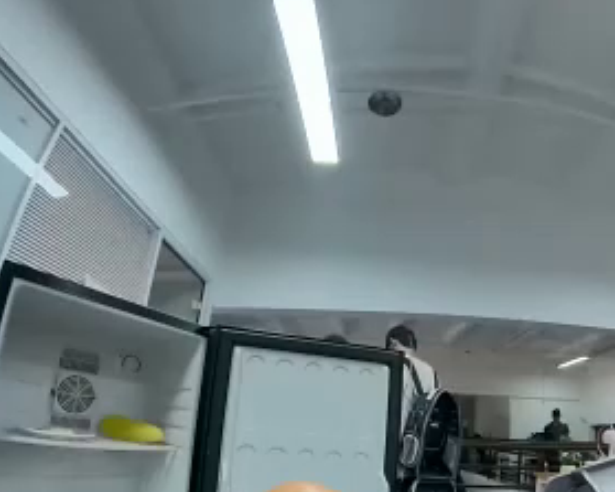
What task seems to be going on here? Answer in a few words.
Moving items in or out of a fridge
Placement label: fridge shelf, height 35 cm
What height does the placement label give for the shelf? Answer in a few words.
35 cm
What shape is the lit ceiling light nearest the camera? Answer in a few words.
A long, straight strip
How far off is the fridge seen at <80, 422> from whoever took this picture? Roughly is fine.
0.5 metres
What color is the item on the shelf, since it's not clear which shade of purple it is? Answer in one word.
Yellow
